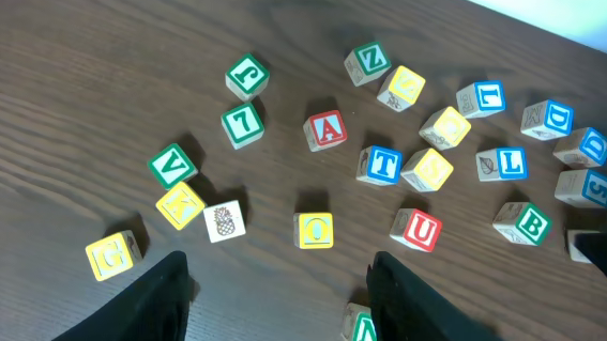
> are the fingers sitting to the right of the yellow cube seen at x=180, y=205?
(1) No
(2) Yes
(2)
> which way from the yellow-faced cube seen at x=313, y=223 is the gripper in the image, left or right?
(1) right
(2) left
(2)
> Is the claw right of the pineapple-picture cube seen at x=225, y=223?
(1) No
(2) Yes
(2)
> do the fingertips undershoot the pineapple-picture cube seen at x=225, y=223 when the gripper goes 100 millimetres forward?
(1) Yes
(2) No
(1)
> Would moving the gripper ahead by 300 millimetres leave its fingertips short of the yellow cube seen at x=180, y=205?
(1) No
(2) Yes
(1)
